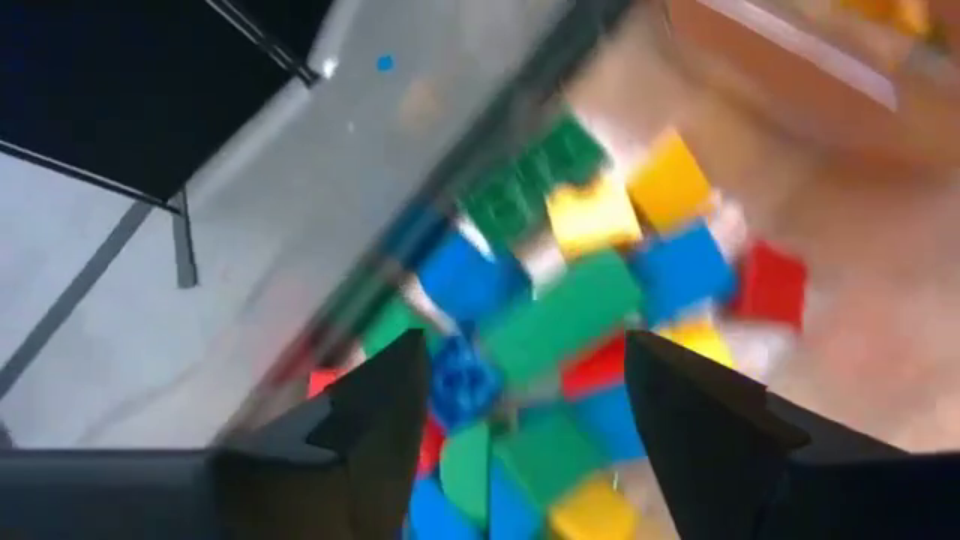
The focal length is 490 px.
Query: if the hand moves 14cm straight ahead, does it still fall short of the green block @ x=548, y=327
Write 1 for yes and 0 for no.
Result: 0
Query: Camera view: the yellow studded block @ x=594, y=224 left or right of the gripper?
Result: right
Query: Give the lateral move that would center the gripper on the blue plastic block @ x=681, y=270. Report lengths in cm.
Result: right: 6.4cm
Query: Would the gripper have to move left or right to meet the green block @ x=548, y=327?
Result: right
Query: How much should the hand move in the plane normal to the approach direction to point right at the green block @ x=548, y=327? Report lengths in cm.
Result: right: 1.4cm, down: 2.6cm
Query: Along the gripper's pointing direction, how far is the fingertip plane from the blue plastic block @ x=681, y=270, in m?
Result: roughly 0.076m
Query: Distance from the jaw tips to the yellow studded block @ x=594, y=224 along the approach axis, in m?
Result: roughly 0.088m
